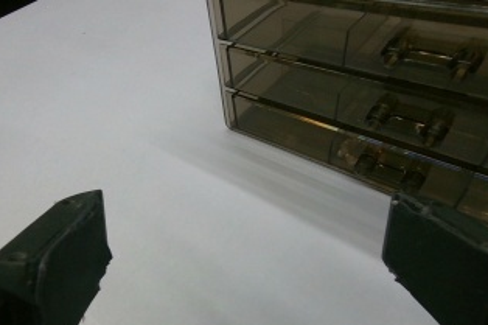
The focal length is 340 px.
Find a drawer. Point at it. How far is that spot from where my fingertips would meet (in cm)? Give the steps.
Where the fingertips would meet: at (242, 205), depth ≈ 11.2 cm
Drawer: at (476, 61), depth ≈ 12.5 cm
Ahead = object depth − fingertip depth = 12.5 − 11.2 = 1.3 cm
Right of the fingertips ≈ 8.9 cm
Down from the fingertips ≈ -5.3 cm
Straight-line distance = √(ahead² + right² + down²) = √(1.3² + 8.9² + (-5.3)²) = 10.4 cm
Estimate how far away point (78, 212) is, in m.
0.08
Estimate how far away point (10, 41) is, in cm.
43.0
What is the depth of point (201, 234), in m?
0.20
